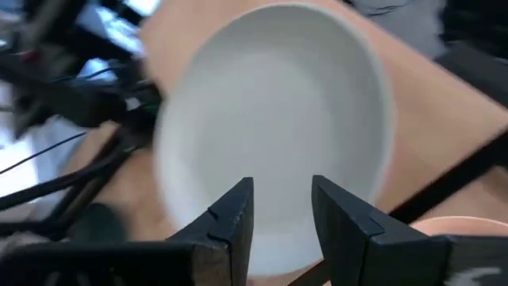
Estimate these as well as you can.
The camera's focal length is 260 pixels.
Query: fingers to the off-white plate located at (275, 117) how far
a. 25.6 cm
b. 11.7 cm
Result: b
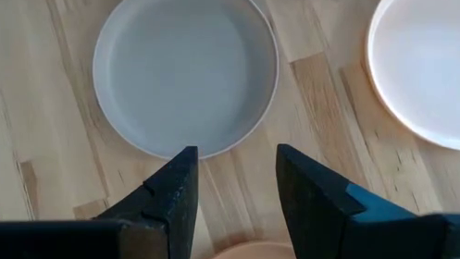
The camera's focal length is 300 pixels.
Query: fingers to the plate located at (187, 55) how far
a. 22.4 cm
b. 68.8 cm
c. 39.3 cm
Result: a
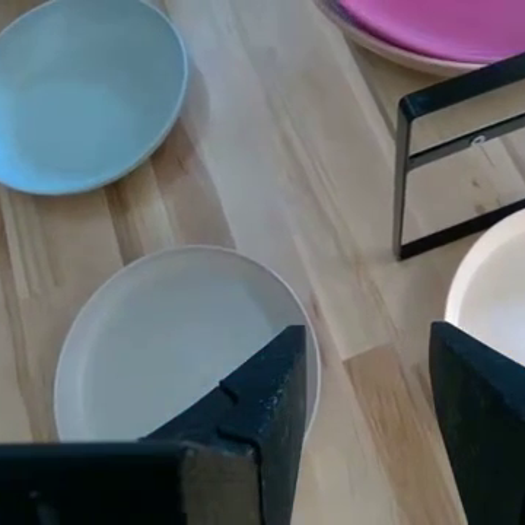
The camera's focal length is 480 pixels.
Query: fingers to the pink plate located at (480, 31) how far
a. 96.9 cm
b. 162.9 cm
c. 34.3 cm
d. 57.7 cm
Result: c
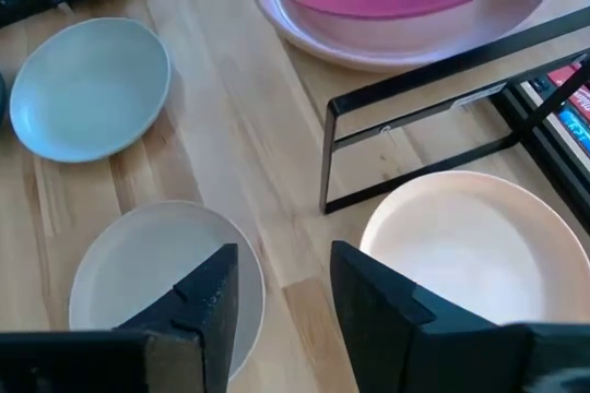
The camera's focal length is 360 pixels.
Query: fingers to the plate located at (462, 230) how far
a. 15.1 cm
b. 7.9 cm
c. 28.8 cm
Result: c
